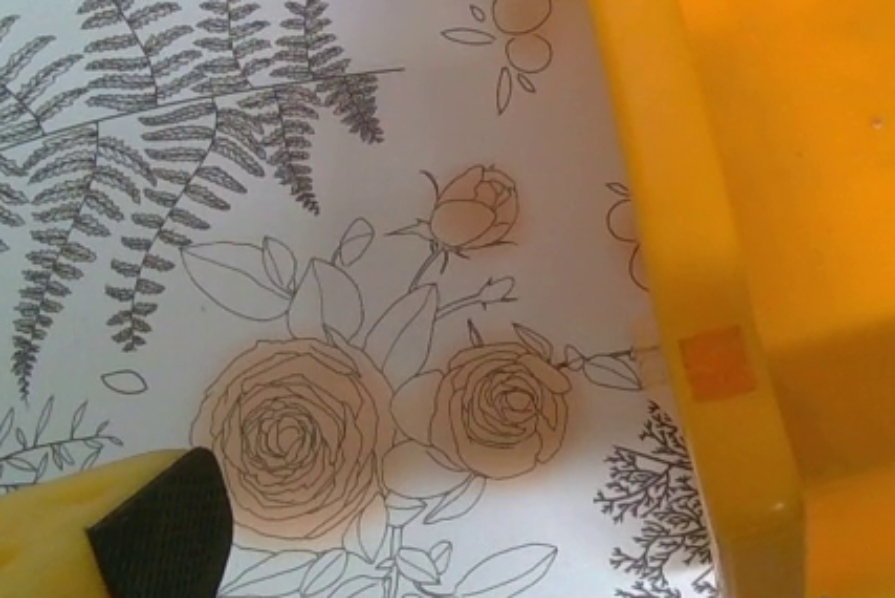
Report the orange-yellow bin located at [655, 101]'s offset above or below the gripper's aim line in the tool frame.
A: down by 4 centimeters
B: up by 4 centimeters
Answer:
B
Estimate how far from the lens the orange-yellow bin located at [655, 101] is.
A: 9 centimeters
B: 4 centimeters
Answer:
A
